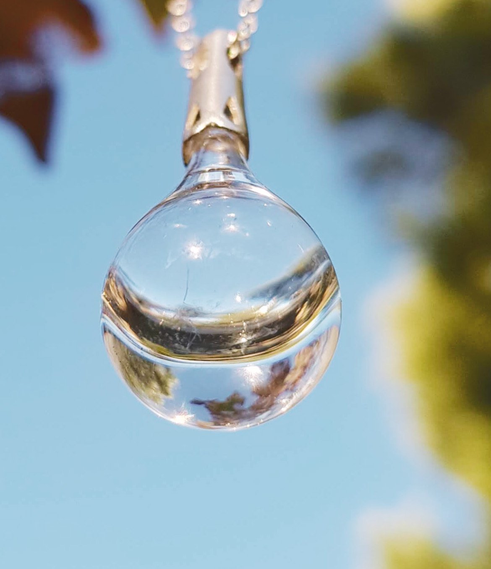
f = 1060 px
How wide is the glass raindrop pendant at pixel (221, 280) where the fingers would close on it (mm)? Reply in plain English.
A gripper closing on the glass raindrop pendant at pixel (221, 280) needs an opening of about 14 mm.
Depth to the glass raindrop pendant at pixel (221, 280), please. (in mm) Reply in plain English.
The range from the camera to the glass raindrop pendant at pixel (221, 280) is 63 mm.
What's the real length of the glass raindrop pendant at pixel (221, 280), longest dimension (mm)? Reply in plain English.
The length of the glass raindrop pendant at pixel (221, 280) is about 25 mm.
How wide is the silver metal fitting at pixel (215, 92) where the fingers would close on it (mm)? Reply in plain English.
The silver metal fitting at pixel (215, 92) has a width of 4 mm.
How far does the camera sit from the silver metal fitting at pixel (215, 92) (mm)? Reply in plain English.
The silver metal fitting at pixel (215, 92) is at a depth of 77 mm.
